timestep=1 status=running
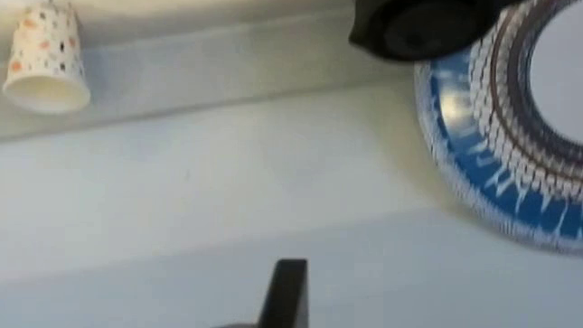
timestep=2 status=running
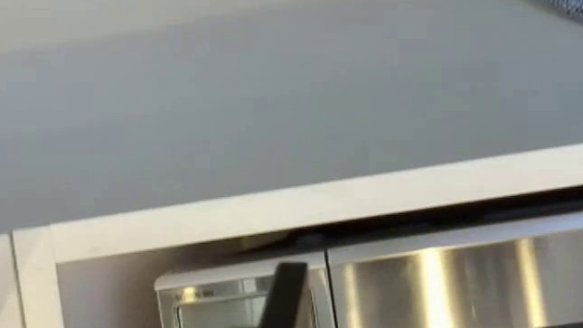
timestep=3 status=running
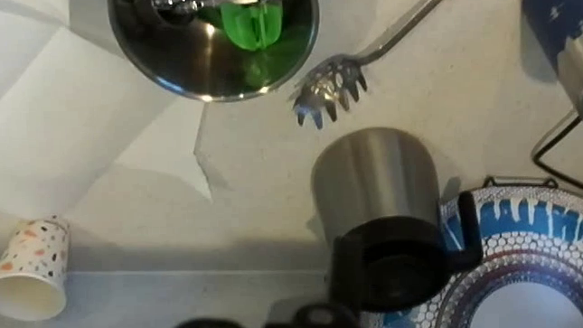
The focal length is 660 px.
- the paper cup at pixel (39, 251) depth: 694mm
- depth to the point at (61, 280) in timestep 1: 825mm
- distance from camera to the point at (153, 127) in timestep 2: 734mm
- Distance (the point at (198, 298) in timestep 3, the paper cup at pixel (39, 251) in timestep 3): 183mm
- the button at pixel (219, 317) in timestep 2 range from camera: 327mm
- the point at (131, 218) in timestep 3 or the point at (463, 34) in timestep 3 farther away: the point at (131, 218) in timestep 3
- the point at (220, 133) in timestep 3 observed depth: 656mm
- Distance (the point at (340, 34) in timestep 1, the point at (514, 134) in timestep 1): 283mm
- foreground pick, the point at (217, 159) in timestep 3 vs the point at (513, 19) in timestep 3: the point at (513, 19) in timestep 3
